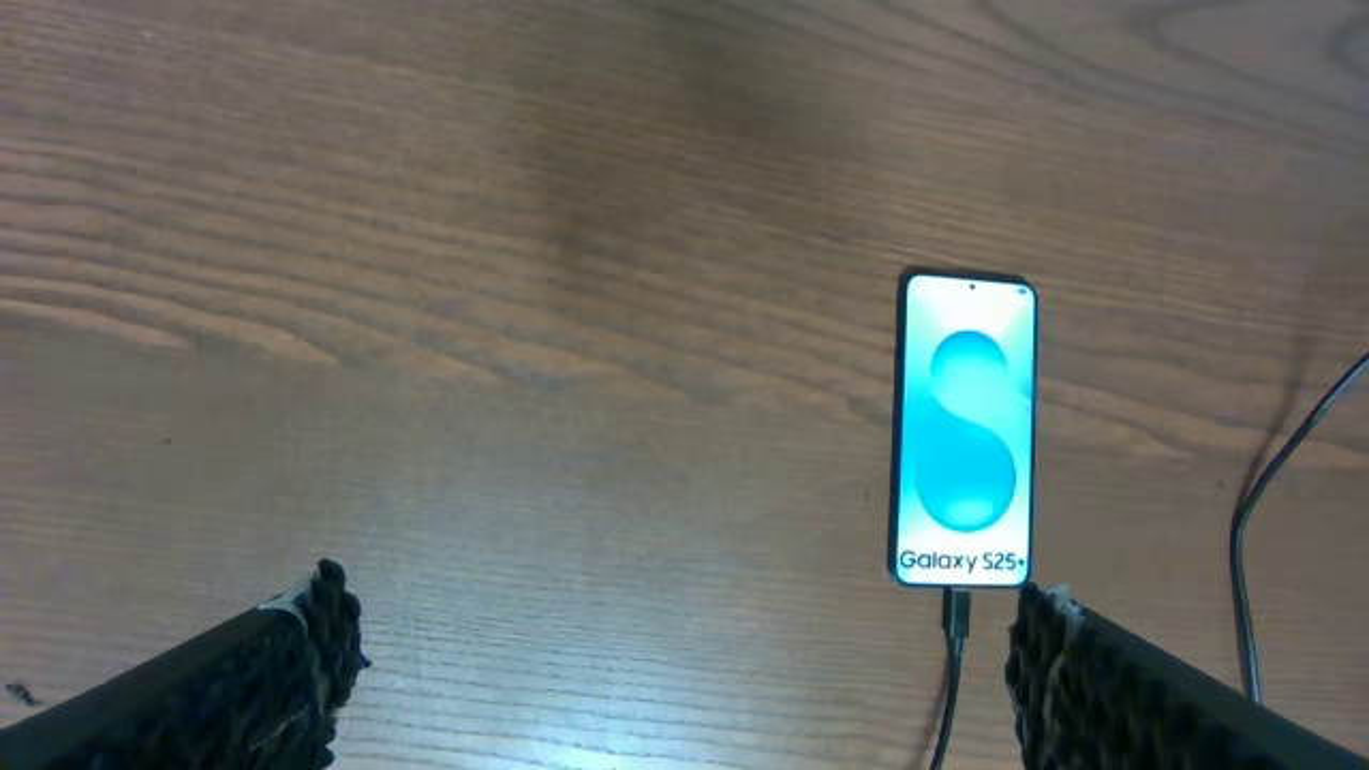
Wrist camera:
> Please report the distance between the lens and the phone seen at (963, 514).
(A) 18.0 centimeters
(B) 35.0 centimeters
B
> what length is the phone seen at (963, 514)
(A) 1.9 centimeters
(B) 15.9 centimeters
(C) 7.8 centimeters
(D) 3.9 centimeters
B
